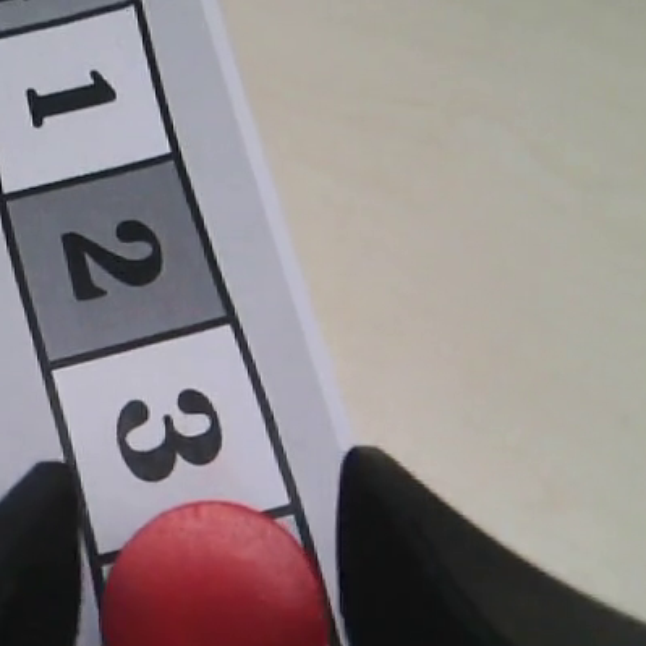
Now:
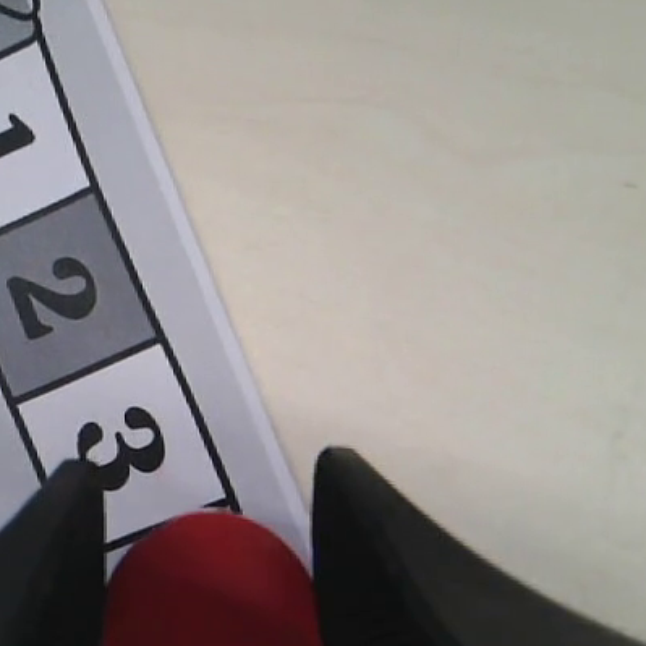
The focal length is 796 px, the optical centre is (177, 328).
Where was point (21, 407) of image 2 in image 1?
[57, 373]
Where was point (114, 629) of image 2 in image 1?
moved
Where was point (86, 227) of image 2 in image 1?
[161, 193]
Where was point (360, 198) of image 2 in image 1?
[463, 202]
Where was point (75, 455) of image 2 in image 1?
[110, 436]
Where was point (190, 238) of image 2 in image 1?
[274, 218]
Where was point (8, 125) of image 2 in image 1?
[89, 81]
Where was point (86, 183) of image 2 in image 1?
[167, 149]
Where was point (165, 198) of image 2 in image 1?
[252, 174]
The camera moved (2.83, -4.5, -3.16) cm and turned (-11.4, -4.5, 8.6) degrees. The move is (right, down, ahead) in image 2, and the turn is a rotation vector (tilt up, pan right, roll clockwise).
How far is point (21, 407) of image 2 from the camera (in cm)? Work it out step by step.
Match in image 1: (57, 373)
Lens distortion: small
Without the rotation = (57, 373) rotated by (11.4, 4.5, -8.6) degrees = (116, 227)
Disparity in y = 227 − 407 = -180 px
Pixels from centre = 227 − 328 = -101 px
Depth = (focal length × move down − pixels from centre × move ahead) / disparity = (796 × (-4.5) − (-101) × (-3.16)) / (-180) = (-3582 − 319.16) / (-180) = -3901.16 / (-180) = 21.7 cm
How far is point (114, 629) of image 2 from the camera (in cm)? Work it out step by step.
Match in image 1: it moved, so can't triangulate
Depth by eye ≈ 12.1 cm
